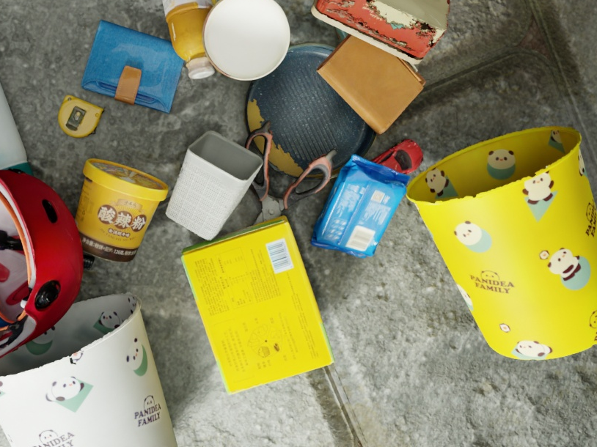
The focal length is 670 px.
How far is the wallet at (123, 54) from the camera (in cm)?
95.8
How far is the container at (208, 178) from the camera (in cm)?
92.4
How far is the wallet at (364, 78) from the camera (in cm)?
94.3
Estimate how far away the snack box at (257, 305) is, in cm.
94.0
